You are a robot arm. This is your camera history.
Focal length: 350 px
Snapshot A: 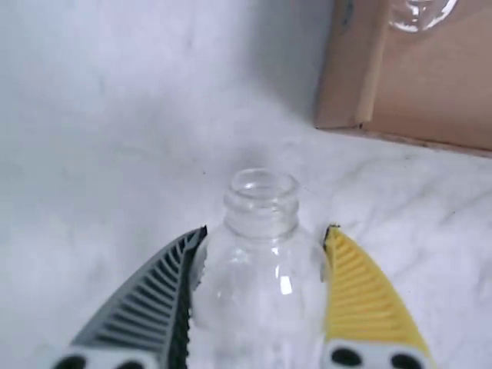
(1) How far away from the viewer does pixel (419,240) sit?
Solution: 16.1 centimeters.
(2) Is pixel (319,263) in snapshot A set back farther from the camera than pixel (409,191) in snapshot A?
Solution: No.
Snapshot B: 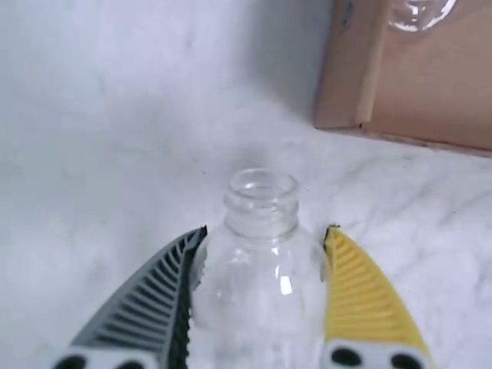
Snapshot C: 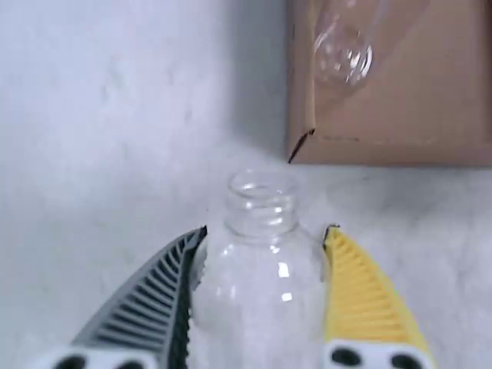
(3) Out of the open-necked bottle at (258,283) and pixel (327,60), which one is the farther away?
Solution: Pixel (327,60).
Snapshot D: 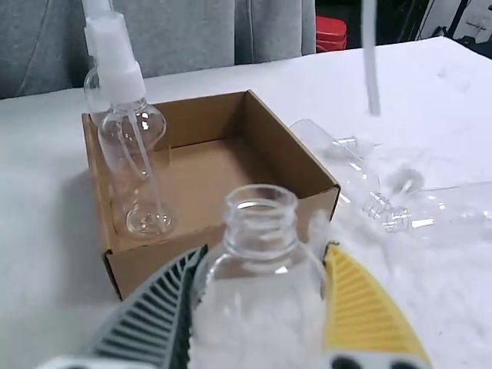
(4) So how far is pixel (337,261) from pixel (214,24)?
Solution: 48.3 centimeters.
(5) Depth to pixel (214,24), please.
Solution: 51.2 centimeters.
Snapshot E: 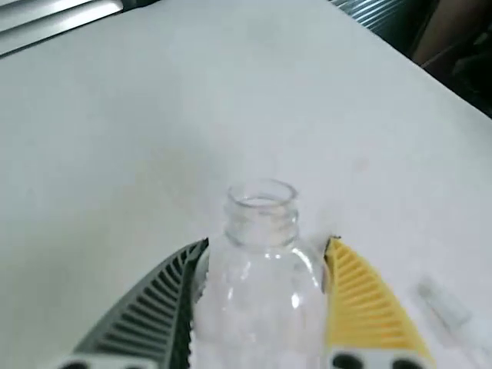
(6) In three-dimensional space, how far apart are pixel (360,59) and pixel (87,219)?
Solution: 31.0 centimeters.
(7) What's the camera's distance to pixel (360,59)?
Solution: 37.3 centimeters.
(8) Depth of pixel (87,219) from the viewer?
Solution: 26.1 centimeters.
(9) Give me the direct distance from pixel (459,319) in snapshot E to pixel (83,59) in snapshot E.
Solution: 39.2 centimeters.
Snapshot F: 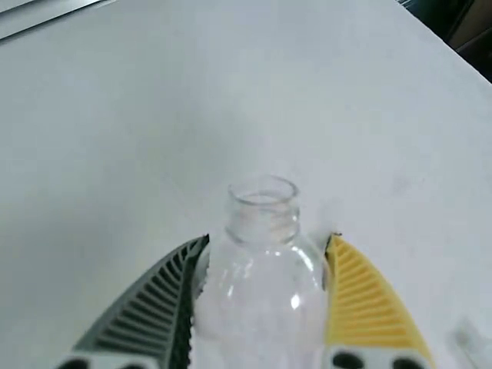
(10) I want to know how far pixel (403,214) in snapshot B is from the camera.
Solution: 15.9 centimeters.
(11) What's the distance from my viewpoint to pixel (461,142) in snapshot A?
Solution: 15.5 centimeters.
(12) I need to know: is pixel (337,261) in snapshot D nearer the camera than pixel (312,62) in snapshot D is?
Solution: Yes.
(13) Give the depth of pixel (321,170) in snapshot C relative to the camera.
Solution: 19.1 centimeters.
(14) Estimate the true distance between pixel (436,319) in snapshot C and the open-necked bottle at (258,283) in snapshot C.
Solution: 12.1 centimeters.
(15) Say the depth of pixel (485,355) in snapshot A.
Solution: 17.1 centimeters.
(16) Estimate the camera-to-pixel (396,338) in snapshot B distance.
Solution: 8.0 centimeters.
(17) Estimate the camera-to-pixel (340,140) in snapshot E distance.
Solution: 31.9 centimeters.
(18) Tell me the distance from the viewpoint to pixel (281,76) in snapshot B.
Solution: 15.0 centimeters.
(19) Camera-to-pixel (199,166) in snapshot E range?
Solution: 29.3 centimeters.
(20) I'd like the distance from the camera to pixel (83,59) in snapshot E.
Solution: 33.7 centimeters.
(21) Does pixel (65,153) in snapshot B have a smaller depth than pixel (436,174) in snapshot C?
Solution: Yes.
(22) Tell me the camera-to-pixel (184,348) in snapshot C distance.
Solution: 8.7 centimeters.
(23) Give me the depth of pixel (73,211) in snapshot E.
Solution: 26.3 centimeters.
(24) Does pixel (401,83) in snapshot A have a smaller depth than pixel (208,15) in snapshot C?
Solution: Yes.
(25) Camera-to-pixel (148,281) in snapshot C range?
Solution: 10.0 centimeters.
